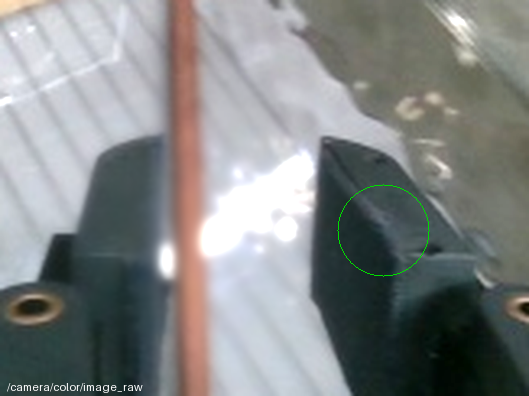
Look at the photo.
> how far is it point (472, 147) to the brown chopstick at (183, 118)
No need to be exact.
3 in
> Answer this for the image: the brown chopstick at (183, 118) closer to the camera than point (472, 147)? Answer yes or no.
no
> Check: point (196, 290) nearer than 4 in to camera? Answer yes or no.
no
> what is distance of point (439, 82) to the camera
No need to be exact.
6 in
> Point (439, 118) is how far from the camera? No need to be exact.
6 in
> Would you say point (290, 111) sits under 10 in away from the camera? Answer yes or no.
yes
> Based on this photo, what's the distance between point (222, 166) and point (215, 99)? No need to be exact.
1 in
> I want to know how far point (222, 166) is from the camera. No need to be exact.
8 in
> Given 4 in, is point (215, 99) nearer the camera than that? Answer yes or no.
no
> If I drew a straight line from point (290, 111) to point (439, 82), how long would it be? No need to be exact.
2 in
